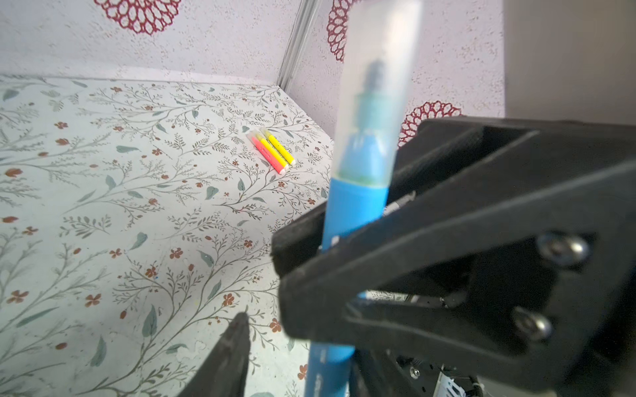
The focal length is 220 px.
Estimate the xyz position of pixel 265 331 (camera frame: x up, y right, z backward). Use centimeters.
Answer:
(-17.0, -4.5, -29.9)

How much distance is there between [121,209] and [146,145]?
0.14m

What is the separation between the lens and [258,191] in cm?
45.3

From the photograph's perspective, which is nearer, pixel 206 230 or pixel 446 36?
pixel 206 230

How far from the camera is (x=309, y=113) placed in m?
0.84

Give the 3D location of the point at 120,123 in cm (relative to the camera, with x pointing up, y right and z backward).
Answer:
(12.8, -33.7, -42.1)

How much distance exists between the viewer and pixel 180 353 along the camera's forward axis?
9.88 inches

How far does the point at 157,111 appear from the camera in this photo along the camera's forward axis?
1.583ft

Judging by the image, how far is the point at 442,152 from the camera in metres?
0.08

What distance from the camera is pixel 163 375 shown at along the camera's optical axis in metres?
0.23

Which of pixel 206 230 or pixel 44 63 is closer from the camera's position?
pixel 206 230

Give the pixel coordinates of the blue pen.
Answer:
(354, 212)

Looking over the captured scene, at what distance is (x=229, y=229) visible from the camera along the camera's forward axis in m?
0.37

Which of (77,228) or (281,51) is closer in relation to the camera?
(77,228)

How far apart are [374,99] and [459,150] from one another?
0.05 meters

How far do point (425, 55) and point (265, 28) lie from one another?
464 millimetres

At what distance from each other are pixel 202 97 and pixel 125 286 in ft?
1.53

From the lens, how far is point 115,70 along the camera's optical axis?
51.6cm

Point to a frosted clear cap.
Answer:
(375, 86)
